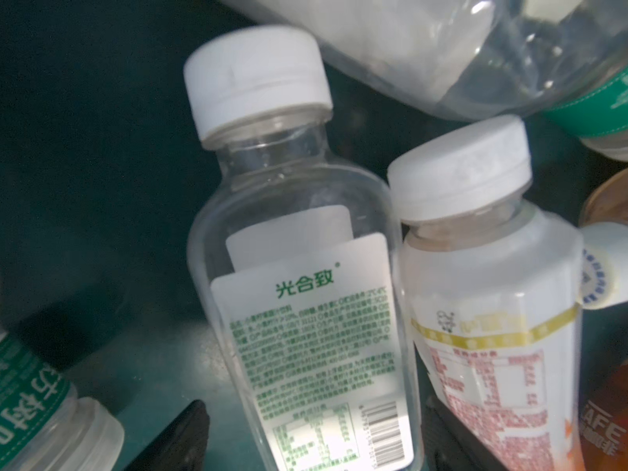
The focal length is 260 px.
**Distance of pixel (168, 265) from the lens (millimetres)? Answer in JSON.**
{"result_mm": 109}

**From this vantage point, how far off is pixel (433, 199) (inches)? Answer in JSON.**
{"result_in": 3.2}

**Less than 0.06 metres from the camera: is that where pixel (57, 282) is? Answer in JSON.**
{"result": false}

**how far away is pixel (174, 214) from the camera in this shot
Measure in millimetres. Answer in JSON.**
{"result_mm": 106}

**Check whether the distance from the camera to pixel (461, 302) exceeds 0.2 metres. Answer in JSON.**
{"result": false}

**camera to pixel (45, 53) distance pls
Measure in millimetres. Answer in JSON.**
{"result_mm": 89}

